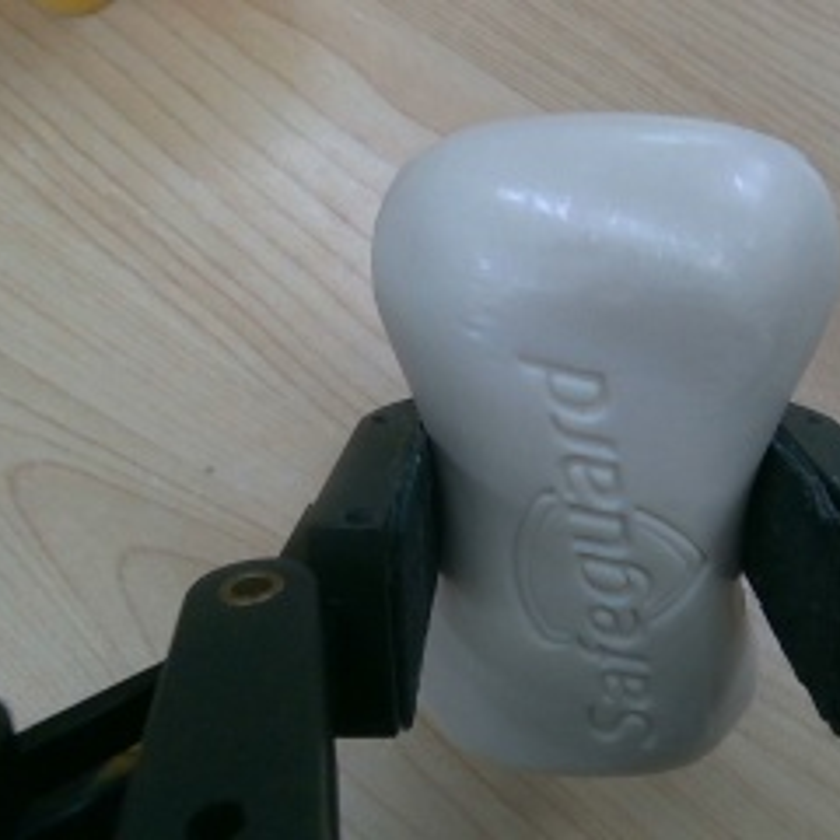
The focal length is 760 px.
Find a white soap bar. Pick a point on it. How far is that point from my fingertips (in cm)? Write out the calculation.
Where the fingertips would meet: at (590, 463), depth ~ 11.2 cm
White soap bar: at (607, 246), depth ~ 7.5 cm
Ahead = object depth - fingertip depth = 7.5 - 11.2 = -3.7 cm
Right of the fingertips ~ -0.1 cm
Down from the fingertips ~ -2.4 cm
Total distance = sqrt(ahead**2 + right**2 + down**2) = sqrt((-3.7)**2 + (-0.1)**2 + (-2.4)**2) = 4.4 cm
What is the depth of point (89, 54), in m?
0.175
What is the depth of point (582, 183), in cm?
7.6
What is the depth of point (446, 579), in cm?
9.7
